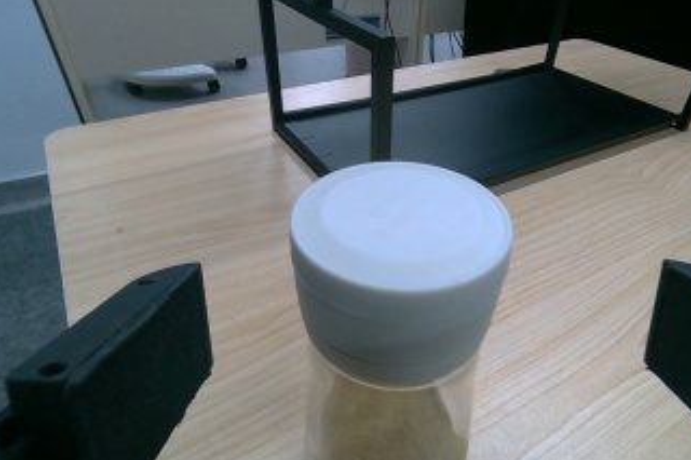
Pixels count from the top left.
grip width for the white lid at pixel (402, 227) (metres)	0.060
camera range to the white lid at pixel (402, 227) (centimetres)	14.3
